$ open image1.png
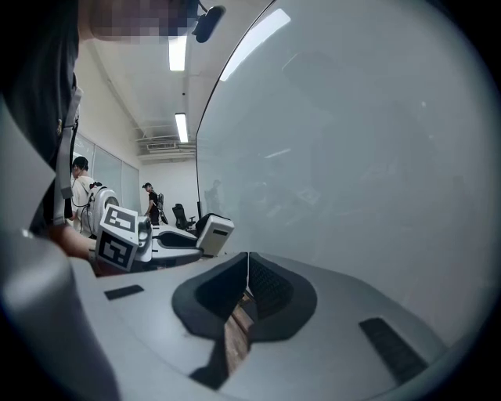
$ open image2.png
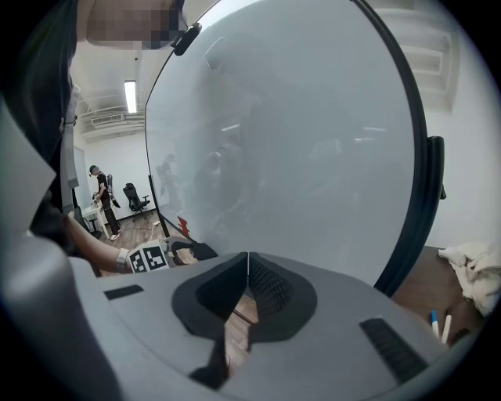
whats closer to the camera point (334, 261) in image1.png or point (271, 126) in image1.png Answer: point (334, 261) in image1.png
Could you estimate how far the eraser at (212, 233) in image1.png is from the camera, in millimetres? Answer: 218
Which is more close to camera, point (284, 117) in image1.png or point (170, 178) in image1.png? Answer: point (284, 117) in image1.png
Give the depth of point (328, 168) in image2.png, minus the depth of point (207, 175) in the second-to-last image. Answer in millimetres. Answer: -491
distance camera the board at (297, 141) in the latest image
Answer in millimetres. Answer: 143
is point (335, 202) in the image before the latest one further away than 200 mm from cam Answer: Nope
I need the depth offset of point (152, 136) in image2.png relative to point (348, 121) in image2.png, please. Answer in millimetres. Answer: 441
